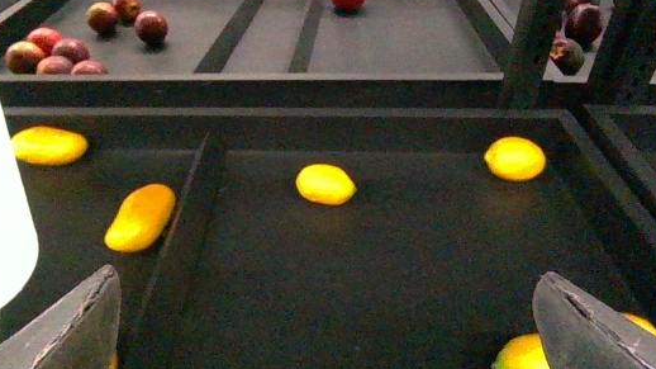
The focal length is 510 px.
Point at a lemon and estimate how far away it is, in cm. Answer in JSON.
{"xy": [514, 159], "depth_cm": 75.3}
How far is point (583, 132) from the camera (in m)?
0.75
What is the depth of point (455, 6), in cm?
138.6
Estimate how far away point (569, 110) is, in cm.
83.9
